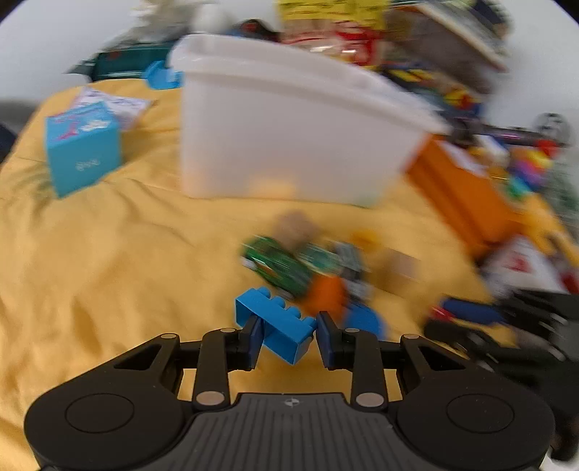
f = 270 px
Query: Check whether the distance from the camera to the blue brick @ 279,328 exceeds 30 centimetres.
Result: no
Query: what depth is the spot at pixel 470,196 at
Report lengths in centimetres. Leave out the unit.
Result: 31.9
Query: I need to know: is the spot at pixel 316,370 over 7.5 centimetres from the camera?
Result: yes
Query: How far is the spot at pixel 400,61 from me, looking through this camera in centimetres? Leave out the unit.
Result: 43.5
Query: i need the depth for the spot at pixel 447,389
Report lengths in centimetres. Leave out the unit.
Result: 5.8
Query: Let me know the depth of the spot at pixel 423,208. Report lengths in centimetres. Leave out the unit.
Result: 35.9
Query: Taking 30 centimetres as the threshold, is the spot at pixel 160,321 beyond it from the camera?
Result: no
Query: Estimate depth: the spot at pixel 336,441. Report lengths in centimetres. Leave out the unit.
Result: 4.6
